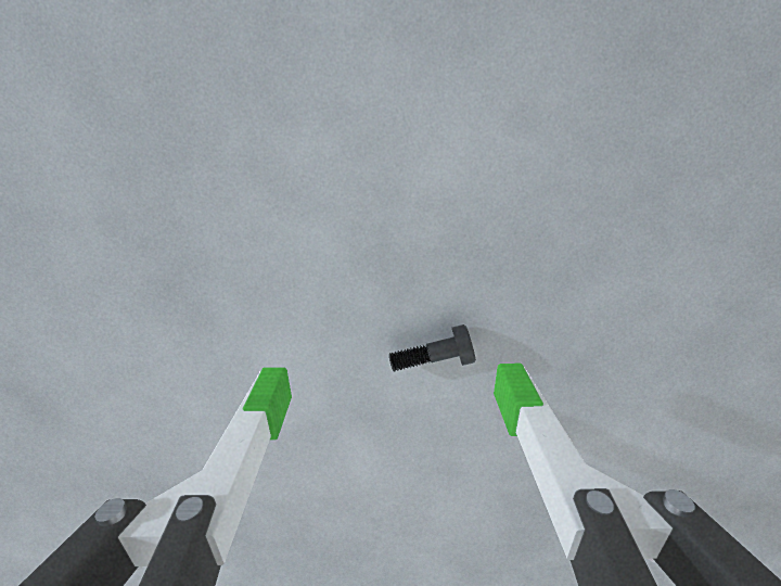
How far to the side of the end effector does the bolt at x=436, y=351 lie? 0.7 in right
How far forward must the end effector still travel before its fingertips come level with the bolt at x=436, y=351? about 1.0 in
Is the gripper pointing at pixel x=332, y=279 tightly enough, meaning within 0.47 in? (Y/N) N
